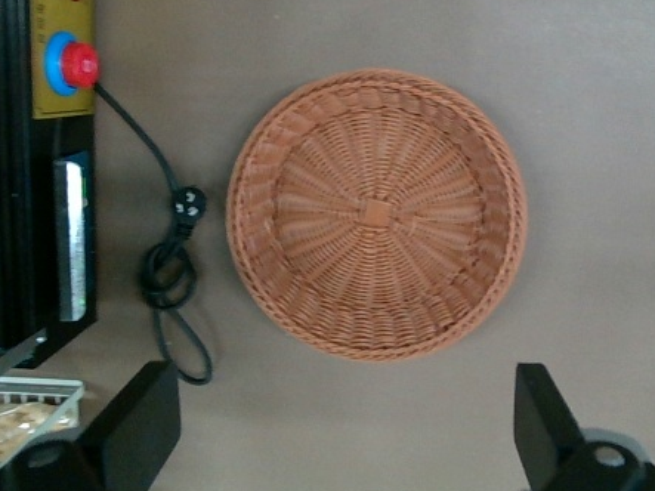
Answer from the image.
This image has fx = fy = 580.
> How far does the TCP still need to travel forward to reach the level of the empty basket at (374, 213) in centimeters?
43.2 cm.
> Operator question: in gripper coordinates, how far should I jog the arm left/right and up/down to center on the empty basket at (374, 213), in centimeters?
Left by 0.6 cm; down by 4.8 cm.
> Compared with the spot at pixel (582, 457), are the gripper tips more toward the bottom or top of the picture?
Top.
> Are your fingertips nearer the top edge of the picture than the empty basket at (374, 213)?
No.
